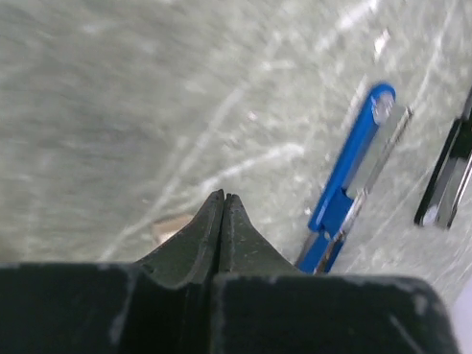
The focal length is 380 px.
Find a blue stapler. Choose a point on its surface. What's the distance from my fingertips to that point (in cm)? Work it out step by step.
Where the fingertips would meet: pixel (226, 200), depth ~ 14.9 cm
Blue stapler: pixel (380, 124), depth ~ 33.4 cm
Forward = object depth - fingertip depth = 33.4 - 14.9 = 18.5 cm
Right of the fingertips ~ 13.0 cm
Down from the fingertips ~ -4.6 cm
Straight-line distance = sqrt(forward**2 + right**2 + down**2) = sqrt(18.5**2 + 13.0**2 + (-4.6)**2) = 23.1 cm
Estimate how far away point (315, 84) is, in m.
0.295
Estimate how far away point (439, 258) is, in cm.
60.6
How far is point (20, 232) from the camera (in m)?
0.213
